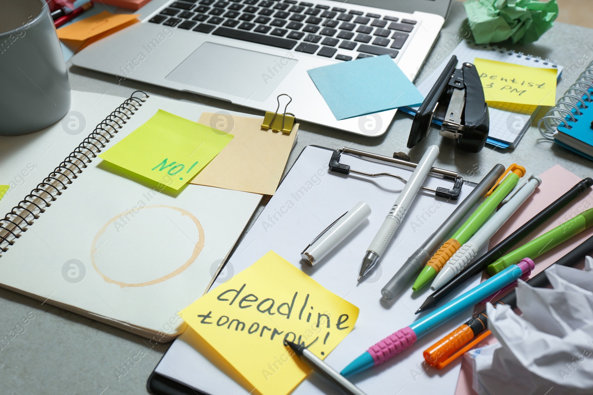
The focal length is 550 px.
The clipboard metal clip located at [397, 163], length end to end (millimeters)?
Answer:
Roughly 95 millimeters
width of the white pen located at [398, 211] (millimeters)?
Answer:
Roughly 9 millimeters
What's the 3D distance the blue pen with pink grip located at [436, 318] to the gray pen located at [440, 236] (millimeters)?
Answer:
Roughly 57 millimeters
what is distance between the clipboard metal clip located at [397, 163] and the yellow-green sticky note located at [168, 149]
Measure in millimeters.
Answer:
Roughly 170 millimeters
